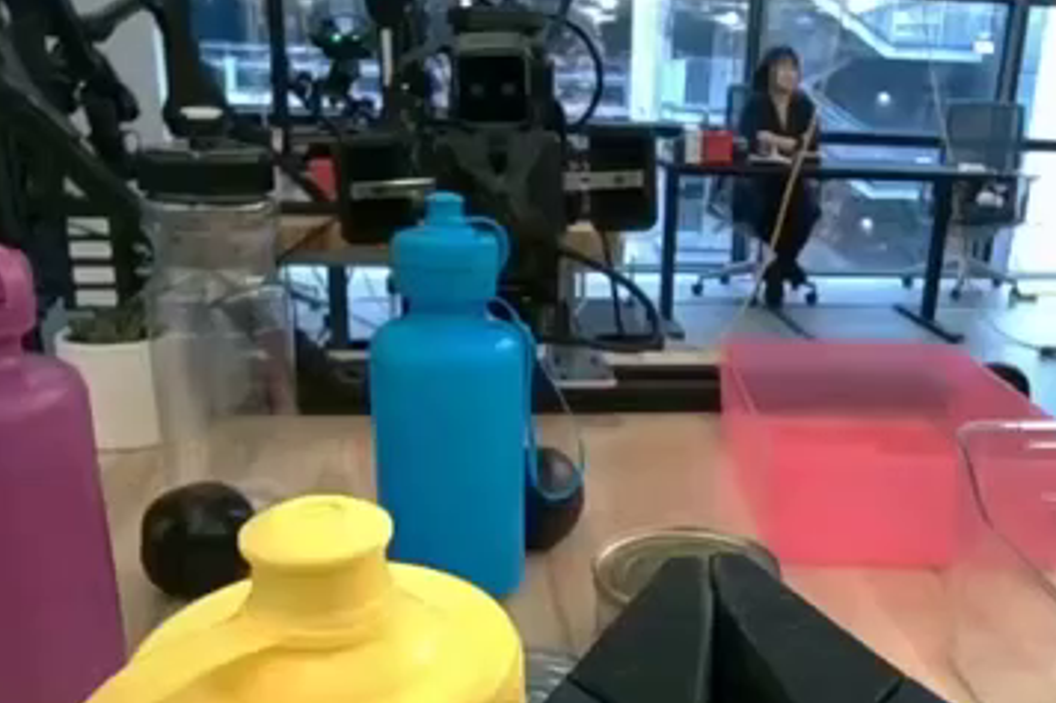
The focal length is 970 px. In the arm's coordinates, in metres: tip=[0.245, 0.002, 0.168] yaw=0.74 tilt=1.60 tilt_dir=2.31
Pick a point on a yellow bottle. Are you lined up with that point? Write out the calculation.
Yellow bottle: pixel (324, 686)
Going straight down, the gripper lands: below the image
Gap right in the image ≈ -0.043 m
Gap up in the image ≈ -0.009 m (measured parallel to the ground, though from here the point appears above the landing spot)
Image right, in the arm's axes = (cos(yaw), sin(yaw)) = (cos(0.74), sin(0.74)) = (0.738, 0.674)
Image up, in the arm's axes = (-sin(yaw), cos(yaw)) = (-0.674, 0.738)
Move = gap right × image right + gap up × image up = -0.043 × (0.738, 0.674) + (-0.009) × (-0.674, 0.738) = (-0.026, -0.036) m
Goal = tip + move = (0.245, 0.002) + (-0.026, -0.036) = (0.219, -0.034) m
Length of the move = √((-0.026)² + (-0.036)²) = 0.044 m
Lined up (within 0.02 m)? 0.044 ≥ 0.02, so no
